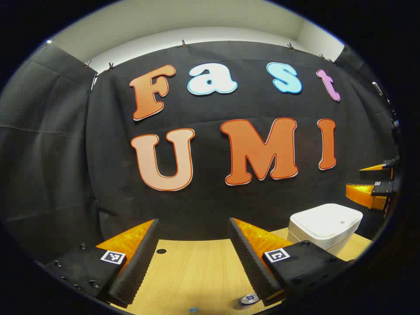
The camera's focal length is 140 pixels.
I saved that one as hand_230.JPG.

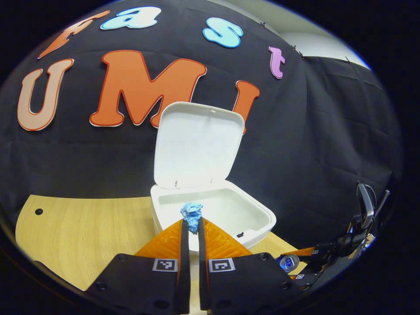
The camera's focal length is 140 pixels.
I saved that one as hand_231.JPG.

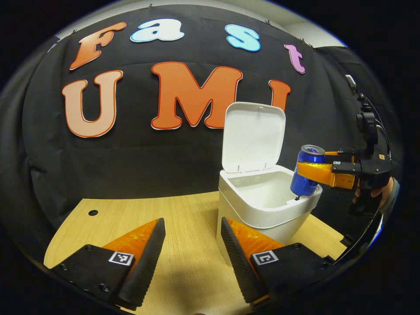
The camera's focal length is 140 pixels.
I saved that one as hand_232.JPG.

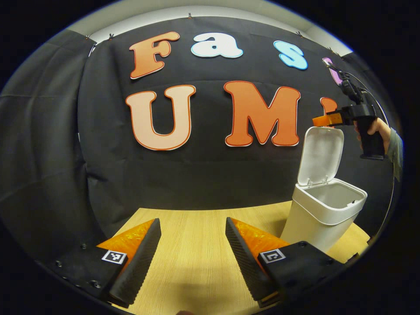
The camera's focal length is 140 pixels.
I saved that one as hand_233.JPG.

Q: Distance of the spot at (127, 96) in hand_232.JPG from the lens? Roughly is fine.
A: approximately 406 millimeters
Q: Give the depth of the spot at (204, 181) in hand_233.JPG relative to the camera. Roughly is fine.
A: approximately 620 millimeters
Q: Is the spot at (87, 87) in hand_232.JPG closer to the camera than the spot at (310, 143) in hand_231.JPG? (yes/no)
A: yes
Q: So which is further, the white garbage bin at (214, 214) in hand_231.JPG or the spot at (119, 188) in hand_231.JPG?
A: the spot at (119, 188) in hand_231.JPG
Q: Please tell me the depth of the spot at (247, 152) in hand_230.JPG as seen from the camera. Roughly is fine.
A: approximately 531 millimeters
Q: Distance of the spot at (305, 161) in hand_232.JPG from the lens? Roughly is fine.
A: approximately 219 millimeters
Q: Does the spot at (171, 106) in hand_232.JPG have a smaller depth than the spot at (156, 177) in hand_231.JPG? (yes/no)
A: no
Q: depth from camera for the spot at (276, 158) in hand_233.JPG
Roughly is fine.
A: approximately 612 millimeters
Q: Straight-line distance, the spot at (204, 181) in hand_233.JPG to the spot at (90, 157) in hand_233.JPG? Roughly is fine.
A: approximately 505 millimeters
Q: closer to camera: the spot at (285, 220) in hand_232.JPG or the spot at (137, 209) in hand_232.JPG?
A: the spot at (285, 220) in hand_232.JPG
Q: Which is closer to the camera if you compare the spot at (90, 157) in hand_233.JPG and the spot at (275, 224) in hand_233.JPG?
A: the spot at (90, 157) in hand_233.JPG
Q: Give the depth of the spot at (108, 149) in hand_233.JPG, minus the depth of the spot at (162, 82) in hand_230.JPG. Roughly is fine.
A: -75 millimeters
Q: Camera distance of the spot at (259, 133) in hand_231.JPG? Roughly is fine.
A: approximately 769 millimeters
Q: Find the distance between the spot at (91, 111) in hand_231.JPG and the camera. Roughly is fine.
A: approximately 302 millimeters
